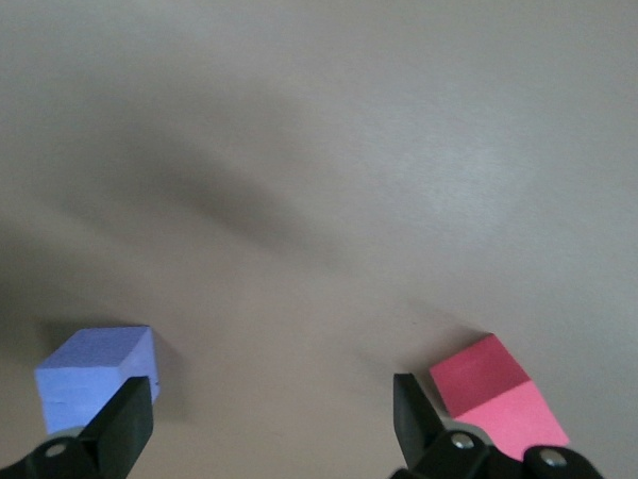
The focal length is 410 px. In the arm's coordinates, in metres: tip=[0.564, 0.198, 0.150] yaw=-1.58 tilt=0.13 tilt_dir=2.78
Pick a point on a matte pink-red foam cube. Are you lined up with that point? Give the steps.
Matte pink-red foam cube: at (487, 392)
Spot straight below the gripper: (293, 260)
Gap right in the picture ≈ 0.136 m
Gap up in the picture ≈ -0.081 m
Picture right, in the arm's axes = (cos(yaw), sin(yaw)) = (cos(-1.58), sin(-1.58)) = (-0.009, -1.000)
Picture up, in the arm's axes = (-sin(yaw), cos(yaw)) = (1.000, -0.009)
Move = gap right · picture right + gap up · picture up = 0.136 · (-0.009, -1.000) + (-0.081) · (1.000, -0.009) = (-0.082, -0.135) m
New position = tip + move = (0.564, 0.198) + (-0.082, -0.135) = (0.482, 0.063) m
Distance to move = √((-0.082)² + (-0.135)²) = 0.158 m
Lined up (within 0.02 m)? 0.158 ≥ 0.02, so no
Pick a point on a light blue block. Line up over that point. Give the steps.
Light blue block: at (83, 374)
Spot straight below the gripper: (293, 260)
Gap right in the picture ≈ -0.140 m
Gap up in the picture ≈ -0.063 m
Picture right, in the arm's axes = (cos(yaw), sin(yaw)) = (cos(-1.58), sin(-1.58)) = (-0.009, -1.000)
Picture up, in the arm's axes = (-sin(yaw), cos(yaw)) = (1.000, -0.009)
Move = gap right · picture right + gap up · picture up = -0.140 · (-0.009, -1.000) + (-0.063) · (1.000, -0.009) = (-0.062, 0.141) m
New position = tip + move = (0.564, 0.198) + (-0.062, 0.141) = (0.502, 0.339) m
Distance to move = √((-0.062)² + 0.141²) = 0.154 m
Lined up already (within 0.02 m)? 0.154 ≥ 0.02, so no
